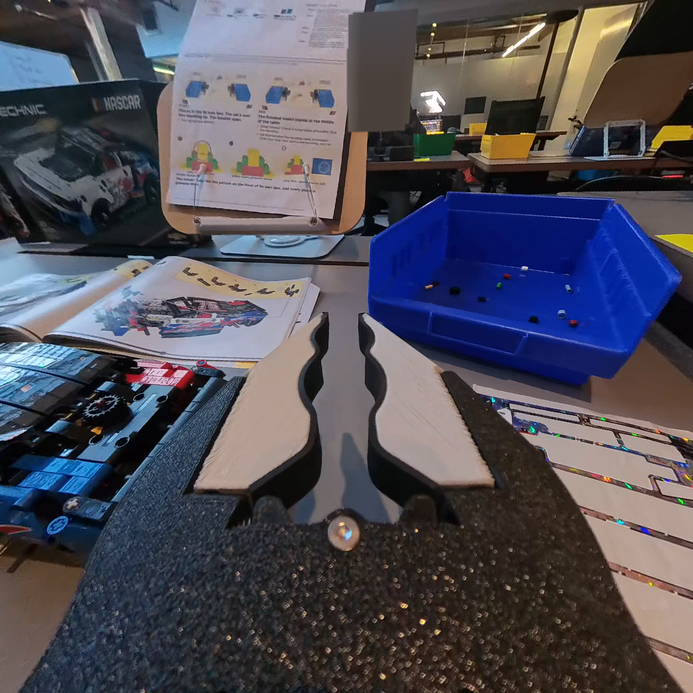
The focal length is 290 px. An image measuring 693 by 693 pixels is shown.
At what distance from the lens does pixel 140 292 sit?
360mm

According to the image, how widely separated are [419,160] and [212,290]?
1.46 m

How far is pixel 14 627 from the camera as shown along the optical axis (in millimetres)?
137

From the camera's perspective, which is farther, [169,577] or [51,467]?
[51,467]

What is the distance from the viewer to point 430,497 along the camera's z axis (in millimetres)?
62

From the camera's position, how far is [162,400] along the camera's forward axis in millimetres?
187

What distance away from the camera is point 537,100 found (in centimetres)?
262.0

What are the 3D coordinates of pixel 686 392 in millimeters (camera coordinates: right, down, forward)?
(279, 38, 238)

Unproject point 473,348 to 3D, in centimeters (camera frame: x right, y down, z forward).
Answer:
(11.6, 0.2, 26.6)

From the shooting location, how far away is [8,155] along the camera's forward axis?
0.57 m

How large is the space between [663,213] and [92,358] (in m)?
0.65

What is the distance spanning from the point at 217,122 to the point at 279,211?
0.17 metres

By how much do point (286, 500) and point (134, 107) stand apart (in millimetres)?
678

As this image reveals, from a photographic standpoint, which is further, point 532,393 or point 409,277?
point 409,277

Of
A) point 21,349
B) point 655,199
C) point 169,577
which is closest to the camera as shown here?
point 169,577

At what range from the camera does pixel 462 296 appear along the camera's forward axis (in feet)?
1.26

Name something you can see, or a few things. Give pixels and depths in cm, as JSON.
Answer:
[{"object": "table", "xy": [341, 285], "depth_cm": 43.5}]

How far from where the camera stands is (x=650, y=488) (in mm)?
176
